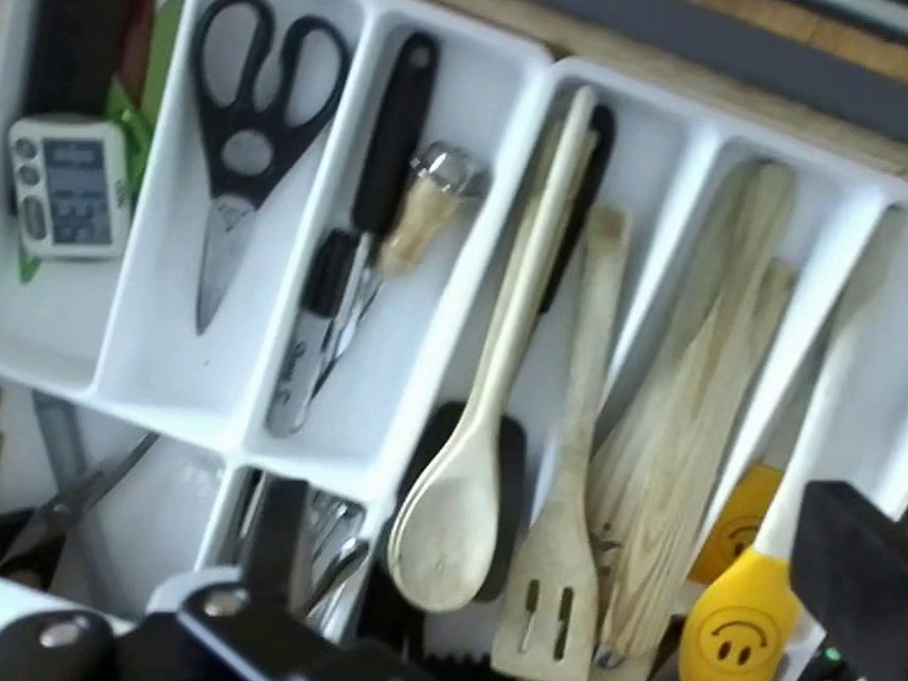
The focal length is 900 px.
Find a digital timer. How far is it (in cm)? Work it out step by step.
Position in the image: (74, 189)
Edges: (64, 114), (77, 258)
Span in the image = √((77 − 64)² + (258 − 114)²) = 145 px
Real span ≈ 8.1 cm
Depth = focal length × real span ÷ span in the image = 900 × 8.1 ÷ 145 = 50.3 cm
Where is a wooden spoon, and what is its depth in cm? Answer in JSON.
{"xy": [449, 540], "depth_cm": 51.6}
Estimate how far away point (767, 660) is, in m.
0.547
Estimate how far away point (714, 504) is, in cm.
52.9
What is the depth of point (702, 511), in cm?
53.2
